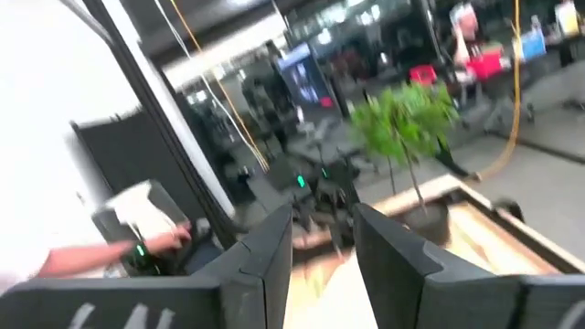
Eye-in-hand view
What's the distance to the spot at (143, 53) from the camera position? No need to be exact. about 127 in
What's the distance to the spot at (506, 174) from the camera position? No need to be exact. about 96 in
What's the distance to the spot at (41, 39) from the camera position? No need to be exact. about 107 in
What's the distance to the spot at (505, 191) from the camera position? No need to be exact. about 88 in
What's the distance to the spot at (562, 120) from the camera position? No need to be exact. about 112 in
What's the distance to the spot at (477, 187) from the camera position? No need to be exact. about 96 in
